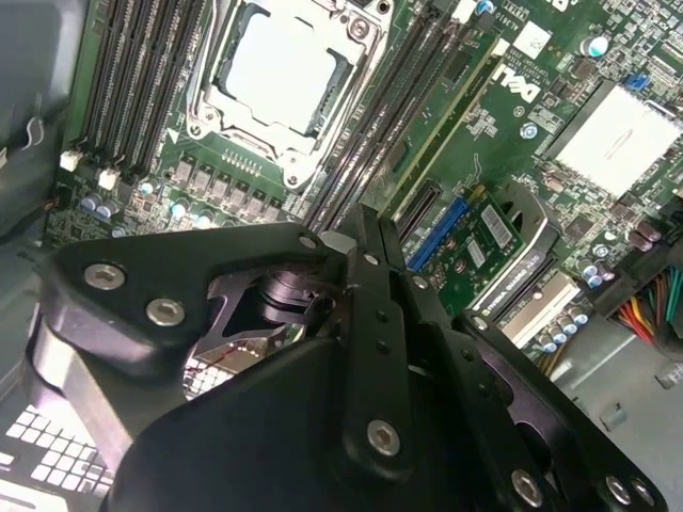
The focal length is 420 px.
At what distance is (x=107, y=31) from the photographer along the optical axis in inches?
7.68

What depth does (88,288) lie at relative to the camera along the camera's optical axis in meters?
0.07

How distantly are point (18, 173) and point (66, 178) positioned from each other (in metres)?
0.03

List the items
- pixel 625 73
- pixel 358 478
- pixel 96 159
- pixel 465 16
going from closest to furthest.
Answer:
pixel 358 478 → pixel 465 16 → pixel 625 73 → pixel 96 159

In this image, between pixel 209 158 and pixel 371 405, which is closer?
pixel 371 405

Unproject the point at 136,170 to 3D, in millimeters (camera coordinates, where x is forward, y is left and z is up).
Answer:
(227, 110, 45)

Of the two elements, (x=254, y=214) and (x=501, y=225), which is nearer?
(x=501, y=225)

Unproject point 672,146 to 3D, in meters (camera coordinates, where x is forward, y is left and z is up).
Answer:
(0.213, -0.170, 0.054)

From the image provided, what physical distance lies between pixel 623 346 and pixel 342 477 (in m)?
0.25

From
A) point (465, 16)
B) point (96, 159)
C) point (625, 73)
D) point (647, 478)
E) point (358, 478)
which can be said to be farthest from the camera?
point (96, 159)

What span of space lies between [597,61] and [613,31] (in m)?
0.01

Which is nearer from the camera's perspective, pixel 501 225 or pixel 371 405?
pixel 371 405

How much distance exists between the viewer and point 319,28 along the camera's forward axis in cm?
18.8

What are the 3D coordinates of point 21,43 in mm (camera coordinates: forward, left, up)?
(173, 131, 87)

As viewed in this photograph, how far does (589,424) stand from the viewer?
9.9 cm

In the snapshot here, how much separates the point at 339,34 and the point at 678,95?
0.16 meters

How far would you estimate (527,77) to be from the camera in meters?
0.20

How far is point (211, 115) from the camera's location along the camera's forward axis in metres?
0.21

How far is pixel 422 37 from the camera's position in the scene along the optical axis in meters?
0.19

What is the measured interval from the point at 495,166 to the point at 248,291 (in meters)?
0.16

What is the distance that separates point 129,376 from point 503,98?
0.20 metres

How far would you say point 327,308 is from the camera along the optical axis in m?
0.12

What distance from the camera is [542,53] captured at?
194 mm
